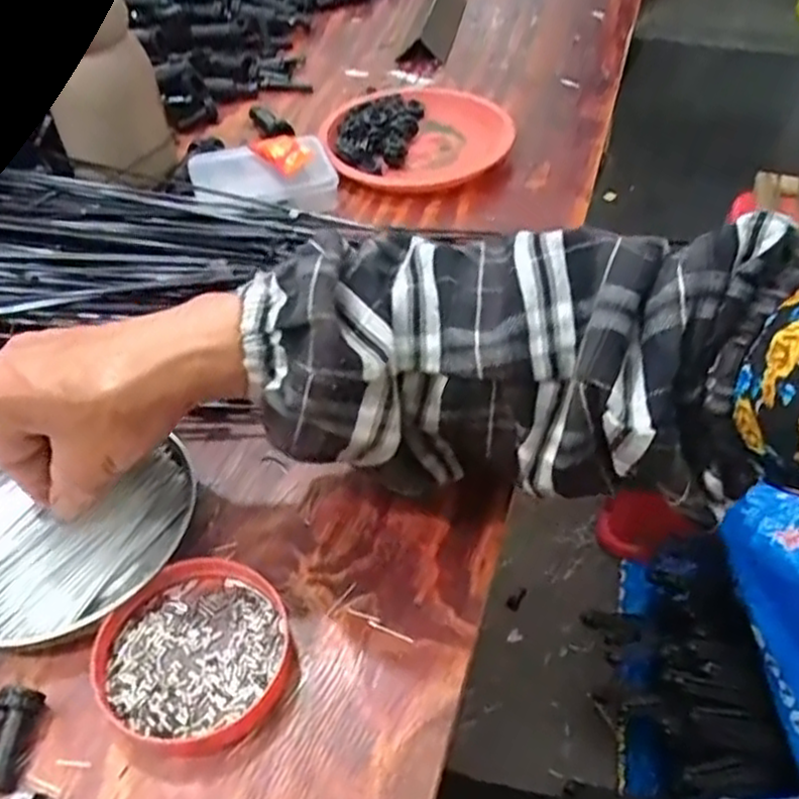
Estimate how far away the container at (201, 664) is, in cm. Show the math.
Edge pixels: (89, 660), (291, 660)
True size ≈ 8.6 cm
Size in the image = 291 - 89 = 202 px
Focal length ≈ 760 px
Depth = focal length · true size / size in the image = 760 · 8.6 / 202 = 32.4 cm
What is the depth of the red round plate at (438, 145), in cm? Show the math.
Edge pixels: (318, 134), (515, 134)
True size ≈ 16.2 cm
Size in the image = 515 - 318 = 197 px
Depth = focal length · true size / size in the image = 760 · 16.2 / 197 = 62.5 cm
